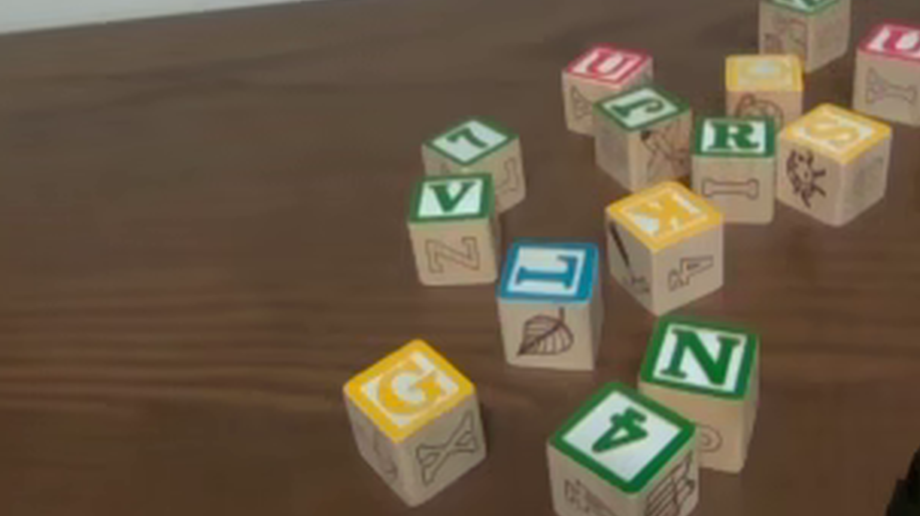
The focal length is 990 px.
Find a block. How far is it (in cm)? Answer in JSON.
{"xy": [623, 441], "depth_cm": 26.4}
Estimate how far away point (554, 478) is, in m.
0.274
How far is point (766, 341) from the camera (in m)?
0.325
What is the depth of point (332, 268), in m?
0.398
